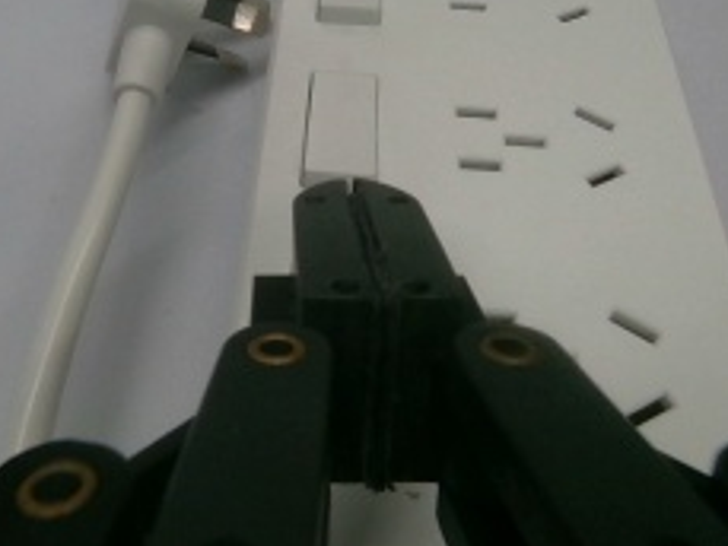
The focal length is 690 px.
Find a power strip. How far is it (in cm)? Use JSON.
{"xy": [475, 84], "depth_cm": 14.2}
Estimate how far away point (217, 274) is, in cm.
14.7
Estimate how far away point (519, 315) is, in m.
0.114
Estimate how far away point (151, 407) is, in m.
0.131
